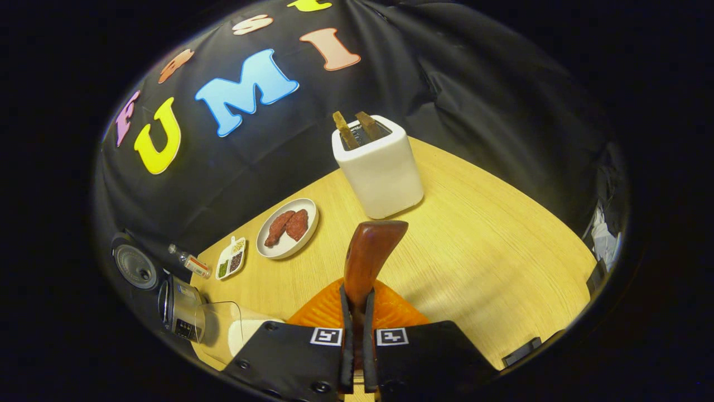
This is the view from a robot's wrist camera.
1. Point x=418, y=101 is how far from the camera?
Approx. 601 millimetres.
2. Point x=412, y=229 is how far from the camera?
Approx. 295 millimetres.
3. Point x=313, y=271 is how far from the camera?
Approx. 314 millimetres.
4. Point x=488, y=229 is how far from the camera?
Approx. 222 millimetres.
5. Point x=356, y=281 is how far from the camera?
Approx. 98 millimetres.
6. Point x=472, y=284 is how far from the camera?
Approx. 178 millimetres.
